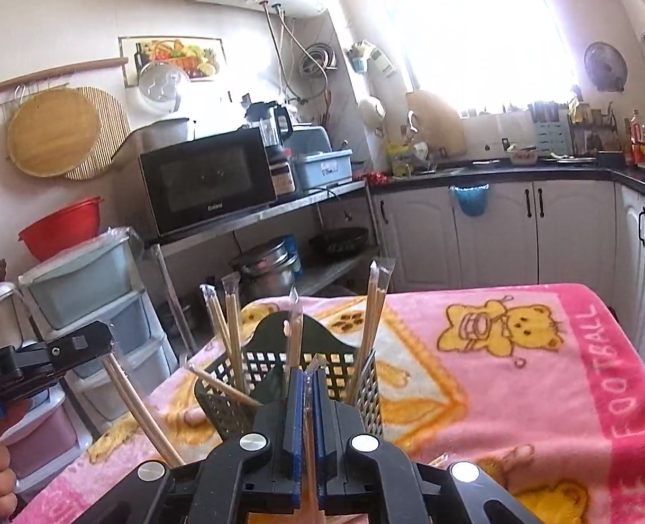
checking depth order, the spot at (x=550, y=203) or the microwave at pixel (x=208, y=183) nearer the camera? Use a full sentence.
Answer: When the spot at (x=550, y=203) and the microwave at pixel (x=208, y=183) are compared by distance to the camera, the closer is the microwave at pixel (x=208, y=183).
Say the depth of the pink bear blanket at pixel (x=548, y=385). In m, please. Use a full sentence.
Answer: The scene depth at the pink bear blanket at pixel (x=548, y=385) is 0.3 m.
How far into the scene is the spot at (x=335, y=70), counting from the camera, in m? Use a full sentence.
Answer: The scene depth at the spot at (x=335, y=70) is 1.8 m.
